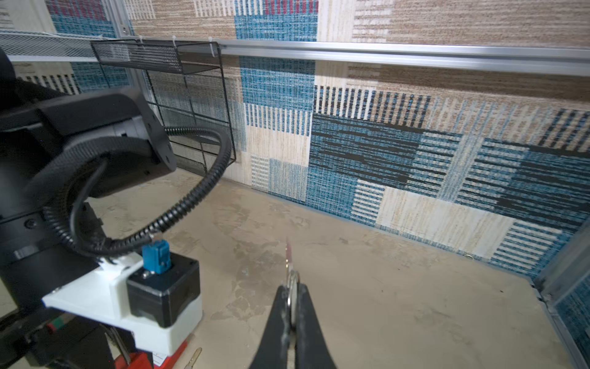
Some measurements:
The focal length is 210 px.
* **range to point 96,264 (metres):** 0.158
* **depth of point 507,280 (metres):** 0.431
* **farther item, point 51,189 vs point 527,349:** point 527,349
* **depth to point 534,173 (metres):** 0.390
* **depth at point 155,249 (metres):** 0.125
* **viewer distance to point 457,13 (metres):** 0.342
